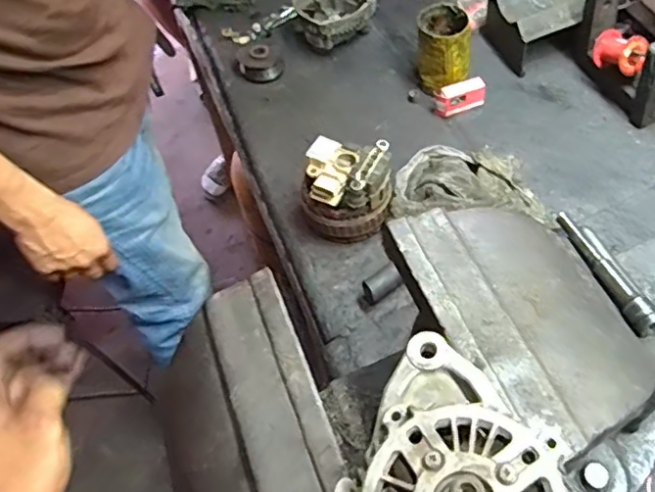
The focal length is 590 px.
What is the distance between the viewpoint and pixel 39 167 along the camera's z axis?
0.861m

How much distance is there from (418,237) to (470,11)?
65.9 centimetres

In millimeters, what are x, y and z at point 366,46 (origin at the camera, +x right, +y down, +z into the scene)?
(73, -337, 974)

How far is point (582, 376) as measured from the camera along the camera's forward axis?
0.363 meters

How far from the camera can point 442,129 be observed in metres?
0.853

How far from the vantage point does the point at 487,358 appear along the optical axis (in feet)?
1.193

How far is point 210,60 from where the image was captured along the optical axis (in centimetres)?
103.8

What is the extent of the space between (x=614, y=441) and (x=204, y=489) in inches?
15.24

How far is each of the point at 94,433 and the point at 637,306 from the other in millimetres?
1396

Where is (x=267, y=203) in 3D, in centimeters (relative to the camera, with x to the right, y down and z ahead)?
(-7.4, -6.1, 83.3)

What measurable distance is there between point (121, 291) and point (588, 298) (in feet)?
2.705

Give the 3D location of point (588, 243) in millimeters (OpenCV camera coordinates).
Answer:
(230, -2, 483)

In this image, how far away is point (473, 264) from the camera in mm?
411

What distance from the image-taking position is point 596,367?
370 mm

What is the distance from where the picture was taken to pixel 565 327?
0.385 meters

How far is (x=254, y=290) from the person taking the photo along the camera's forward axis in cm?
41.4

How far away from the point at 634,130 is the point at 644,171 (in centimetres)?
7.0

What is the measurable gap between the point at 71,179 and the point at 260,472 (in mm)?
654
